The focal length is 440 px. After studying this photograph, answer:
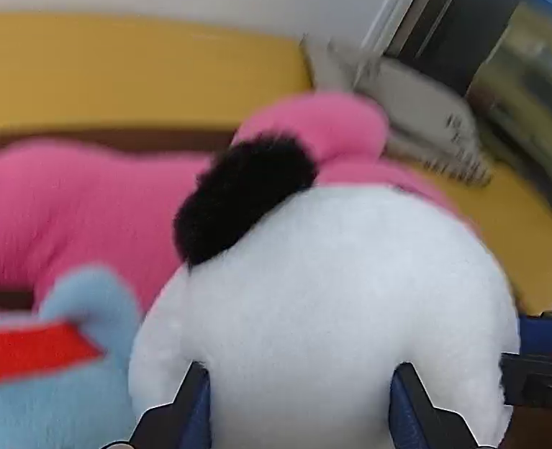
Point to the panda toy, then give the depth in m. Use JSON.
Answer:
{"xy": [323, 335], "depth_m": 0.115}

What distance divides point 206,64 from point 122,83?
5.86 inches

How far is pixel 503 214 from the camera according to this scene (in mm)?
590

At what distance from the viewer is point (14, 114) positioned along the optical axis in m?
0.366

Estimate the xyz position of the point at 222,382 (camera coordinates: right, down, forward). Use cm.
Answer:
(-1.5, 4.3, 11.5)

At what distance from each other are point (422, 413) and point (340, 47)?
765mm

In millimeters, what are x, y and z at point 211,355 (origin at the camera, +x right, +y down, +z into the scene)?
(-18, 36, 117)

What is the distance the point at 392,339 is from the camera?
117mm

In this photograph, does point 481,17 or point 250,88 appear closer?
point 250,88

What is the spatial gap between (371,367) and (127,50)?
21.54 inches

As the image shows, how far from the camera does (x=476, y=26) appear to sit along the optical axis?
83.6 centimetres

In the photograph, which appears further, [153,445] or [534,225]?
[534,225]

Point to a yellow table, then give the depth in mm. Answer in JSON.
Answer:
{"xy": [21, 76], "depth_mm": 414}

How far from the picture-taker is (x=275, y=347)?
11.5 centimetres

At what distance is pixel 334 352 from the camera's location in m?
0.114

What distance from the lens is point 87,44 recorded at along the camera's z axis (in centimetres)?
51.2

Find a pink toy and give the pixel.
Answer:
[42, 220]

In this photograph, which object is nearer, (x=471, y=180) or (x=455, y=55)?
(x=471, y=180)

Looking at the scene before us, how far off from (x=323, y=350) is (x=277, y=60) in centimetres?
64.6

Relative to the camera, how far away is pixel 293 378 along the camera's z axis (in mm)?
114
